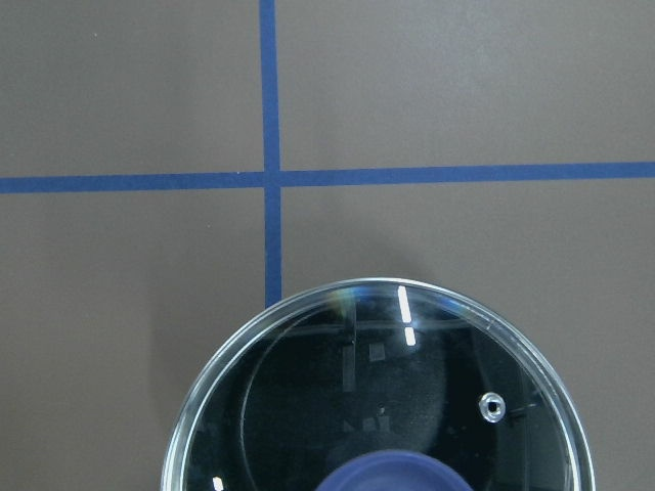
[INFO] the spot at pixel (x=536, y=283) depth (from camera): 0.29 m.
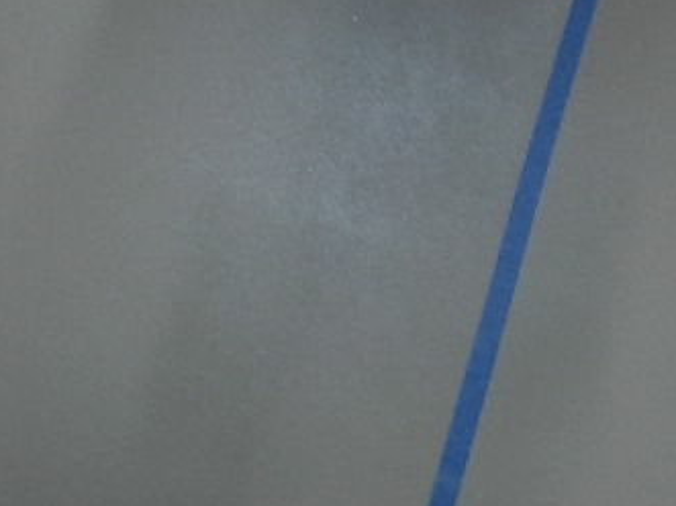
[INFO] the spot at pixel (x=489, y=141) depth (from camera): 0.39 m.
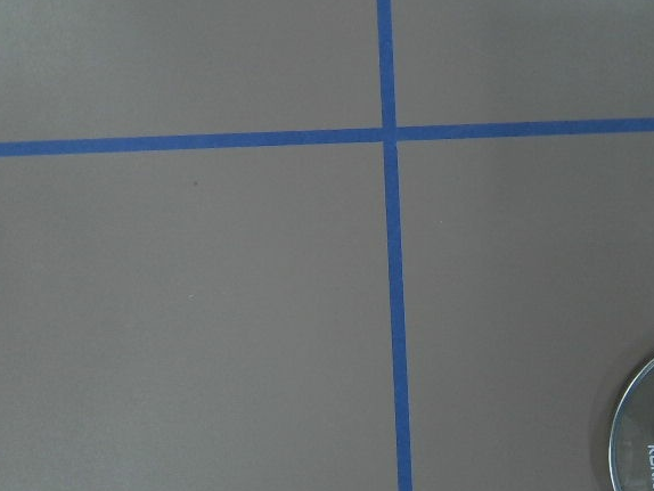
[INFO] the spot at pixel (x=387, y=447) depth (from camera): 0.38 m.
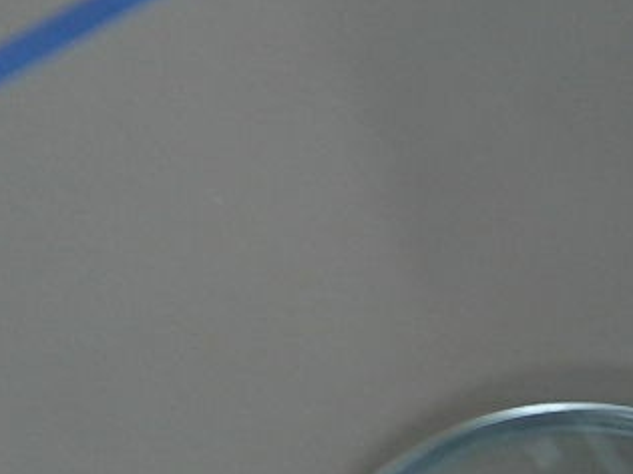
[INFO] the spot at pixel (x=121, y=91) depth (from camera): 0.29 m.
